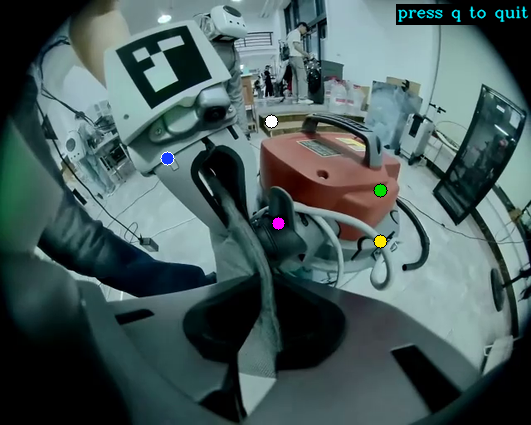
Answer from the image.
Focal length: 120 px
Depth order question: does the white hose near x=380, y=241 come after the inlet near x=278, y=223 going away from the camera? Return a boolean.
False
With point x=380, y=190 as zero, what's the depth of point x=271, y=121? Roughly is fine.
1391 millimeters
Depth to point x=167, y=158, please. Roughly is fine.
81 millimeters
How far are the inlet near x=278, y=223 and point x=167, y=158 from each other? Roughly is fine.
118 millimeters
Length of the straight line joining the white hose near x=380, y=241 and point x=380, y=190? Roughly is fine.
77 millimeters
